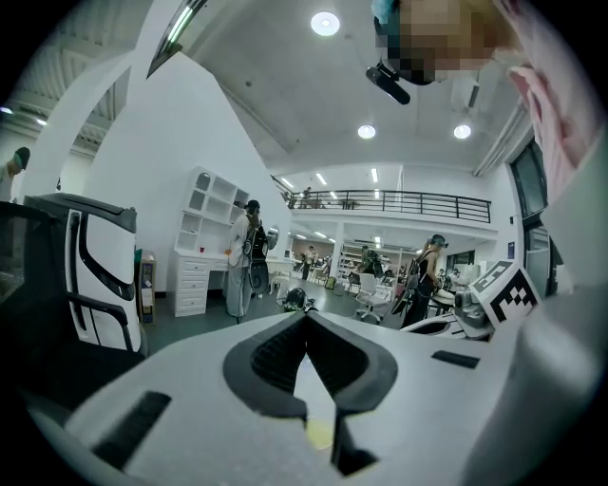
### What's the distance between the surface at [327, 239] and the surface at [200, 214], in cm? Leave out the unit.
506.9

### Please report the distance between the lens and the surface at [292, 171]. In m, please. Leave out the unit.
6.385

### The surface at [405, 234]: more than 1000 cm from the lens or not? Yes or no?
no

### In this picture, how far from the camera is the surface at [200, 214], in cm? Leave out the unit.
167.3

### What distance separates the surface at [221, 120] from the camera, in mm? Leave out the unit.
1745

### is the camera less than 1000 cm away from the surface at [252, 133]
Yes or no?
yes

